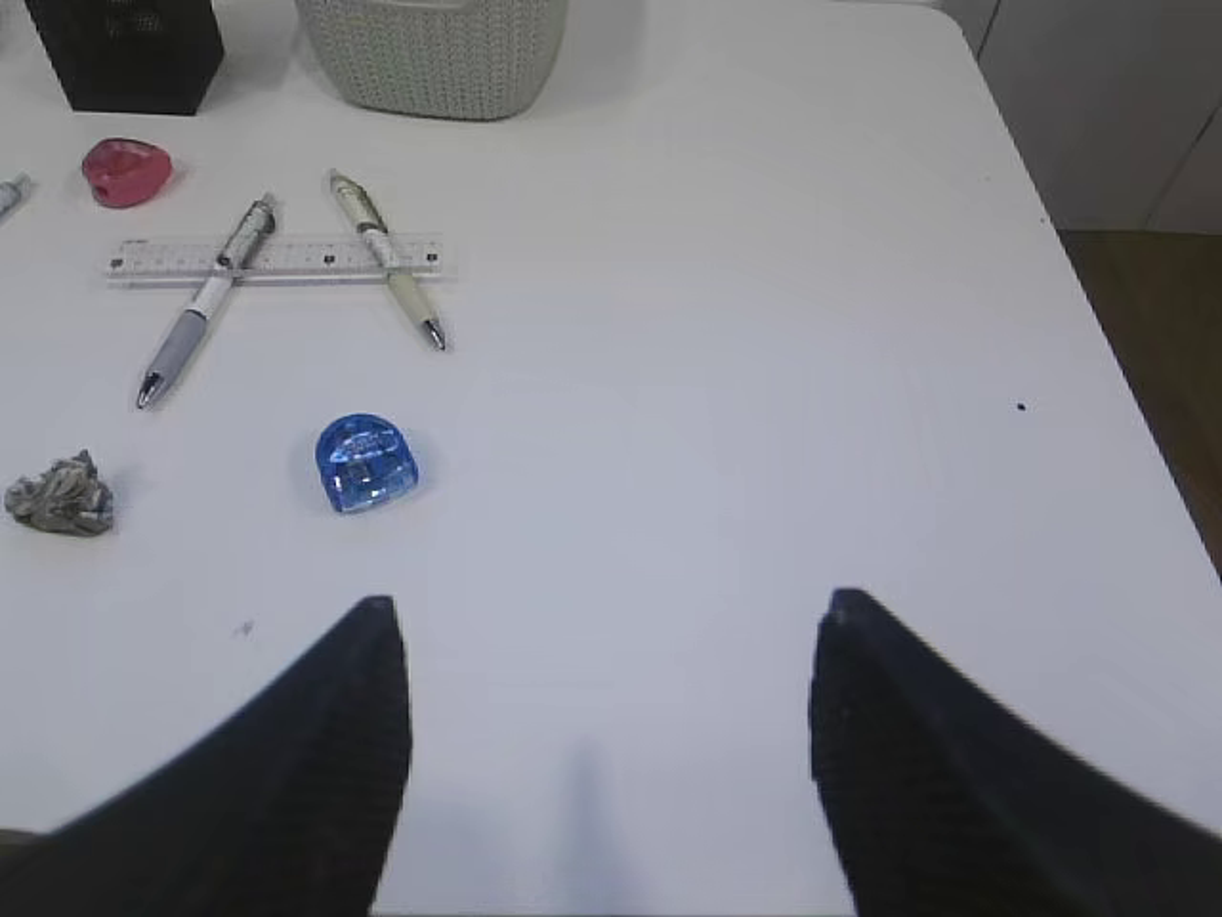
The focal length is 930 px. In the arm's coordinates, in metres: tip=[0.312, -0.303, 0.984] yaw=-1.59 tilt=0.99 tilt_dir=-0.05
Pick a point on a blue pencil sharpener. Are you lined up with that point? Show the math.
Blue pencil sharpener: pixel (367, 467)
Spot straight below the gripper: (562, 863)
Offset right in the picture ≈ -0.081 m
Offset up in the picture ≈ 0.146 m
Picture right, in the arm's axes = (cos(yaw), sin(yaw)) = (cos(-1.59), sin(-1.59)) = (-0.019, -1.000)
Picture up, in the arm's axes = (-sin(yaw), cos(yaw)) = (1.000, -0.019)
Move = offset right × picture right + offset up × picture up = -0.081 × (-0.019, -1.000) + 0.146 × (1.000, -0.019) = (0.148, 0.078) m
Target = tip + move = (0.312, -0.303) + (0.148, 0.078) = (0.460, -0.225) m
Distance to move = √(0.148² + 0.078²) = 0.167 m
Lined up (within 0.02 m)? 0.167 ≥ 0.02, so no
